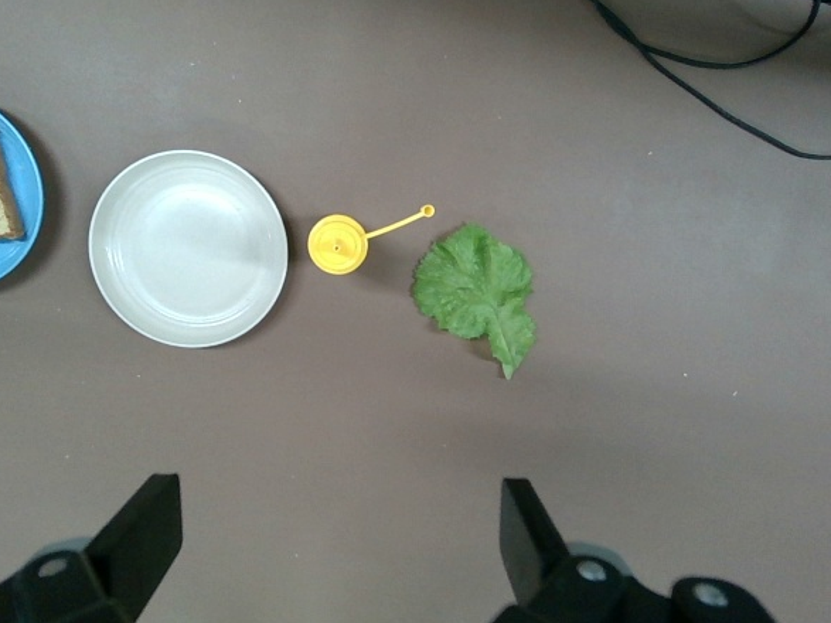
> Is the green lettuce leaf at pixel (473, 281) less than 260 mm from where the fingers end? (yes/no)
no
